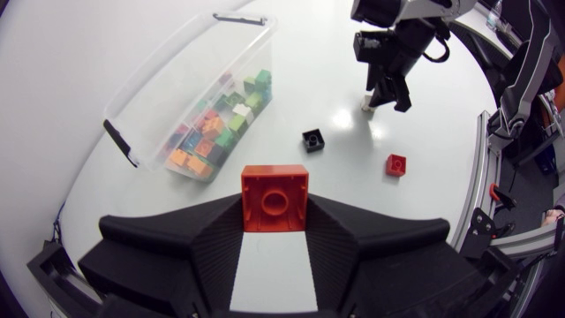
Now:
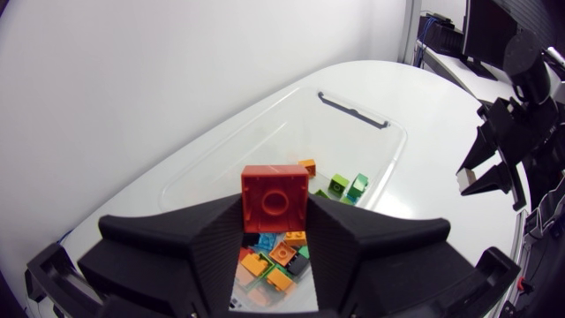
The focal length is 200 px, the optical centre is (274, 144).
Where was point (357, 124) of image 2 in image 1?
[246, 28]
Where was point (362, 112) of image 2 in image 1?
[248, 17]
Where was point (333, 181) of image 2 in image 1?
[245, 83]
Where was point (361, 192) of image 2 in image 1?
[266, 83]
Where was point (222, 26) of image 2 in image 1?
out of view
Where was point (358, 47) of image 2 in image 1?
out of view
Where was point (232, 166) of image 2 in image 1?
[153, 83]
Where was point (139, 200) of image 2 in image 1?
[108, 148]
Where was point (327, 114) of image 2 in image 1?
[225, 28]
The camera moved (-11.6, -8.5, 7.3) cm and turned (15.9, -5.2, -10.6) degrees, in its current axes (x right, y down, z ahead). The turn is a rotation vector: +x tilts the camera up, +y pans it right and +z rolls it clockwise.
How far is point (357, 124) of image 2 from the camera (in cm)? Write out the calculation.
Same point in image 1: (246, 28)
Lens distortion: too large to triangulate
Estimated depth ≈ 28.8 cm
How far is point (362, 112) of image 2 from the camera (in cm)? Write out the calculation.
Same point in image 1: (248, 17)
Lens distortion: too large to triangulate
Estimated depth ≈ 27.2 cm
